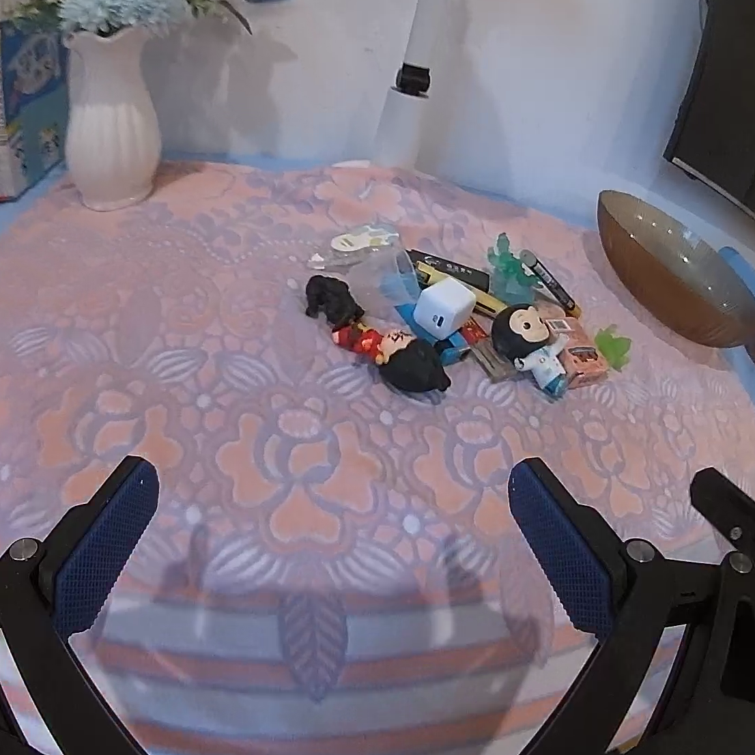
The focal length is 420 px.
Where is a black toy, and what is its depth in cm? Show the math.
Pixel: (325, 294)
Edges: (305, 288), (361, 317)
Size in the image = sqrt((361 - 305)**2 + (317 - 288)**2) = 63 px
Actual size ~ 3.9 cm
Distance = focal length * actual size / size in the image = 420 * 3.9 / 63 = 26.0 cm
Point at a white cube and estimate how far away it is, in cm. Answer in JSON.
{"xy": [443, 310], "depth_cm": 24.7}
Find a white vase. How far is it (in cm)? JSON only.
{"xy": [113, 137], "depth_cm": 28.7}
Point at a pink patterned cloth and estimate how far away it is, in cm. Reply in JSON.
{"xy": [333, 590], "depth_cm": 15.3}
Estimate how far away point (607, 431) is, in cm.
23.7
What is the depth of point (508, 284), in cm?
29.9
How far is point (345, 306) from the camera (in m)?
0.257
